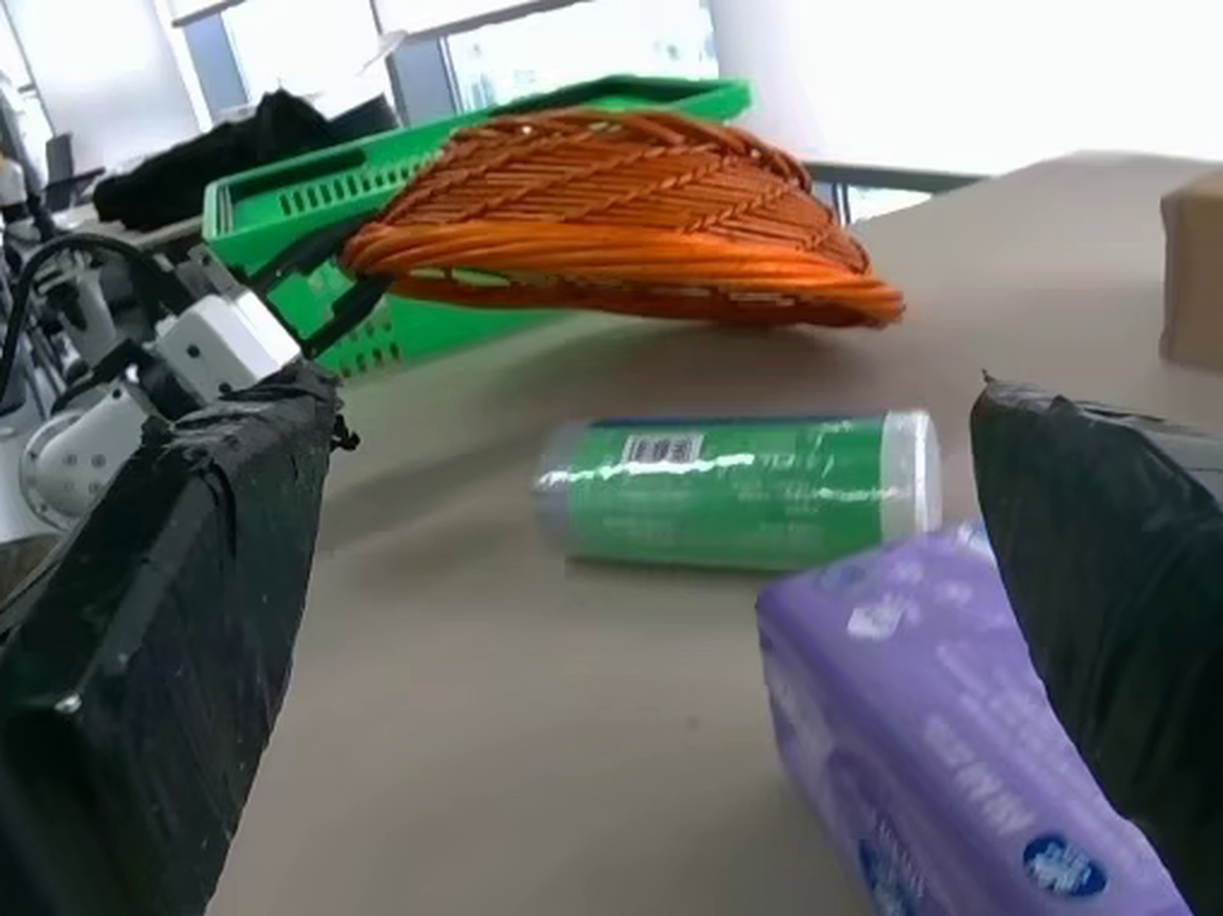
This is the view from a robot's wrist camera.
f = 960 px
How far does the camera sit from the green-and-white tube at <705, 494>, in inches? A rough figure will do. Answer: About 13 in from the camera.
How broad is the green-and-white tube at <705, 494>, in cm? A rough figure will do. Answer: Approximately 5 cm.
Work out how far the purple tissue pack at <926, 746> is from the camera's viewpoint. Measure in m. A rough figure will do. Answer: Maybe 0.18 m.
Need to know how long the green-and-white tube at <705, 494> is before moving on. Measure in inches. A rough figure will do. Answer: Around 5 in, longest side.
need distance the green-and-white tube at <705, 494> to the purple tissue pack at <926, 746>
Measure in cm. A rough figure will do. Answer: I get 15 cm.
